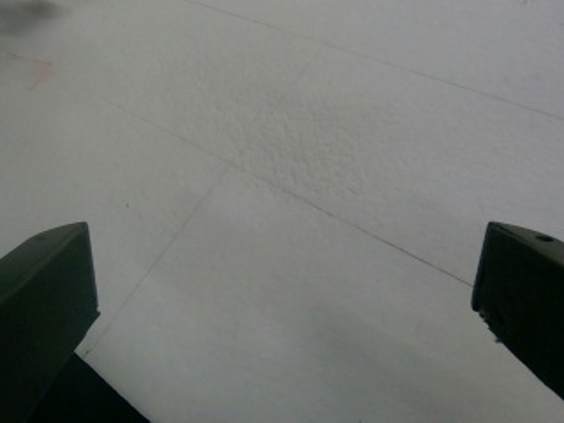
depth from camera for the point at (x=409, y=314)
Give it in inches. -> 6.1 in
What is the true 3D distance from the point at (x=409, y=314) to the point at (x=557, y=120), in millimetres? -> 117 mm
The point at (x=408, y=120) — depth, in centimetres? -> 19.3 cm
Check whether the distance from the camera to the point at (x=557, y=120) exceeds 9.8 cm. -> yes
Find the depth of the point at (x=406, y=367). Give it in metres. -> 0.147 m
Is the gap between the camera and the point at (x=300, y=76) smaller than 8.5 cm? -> no
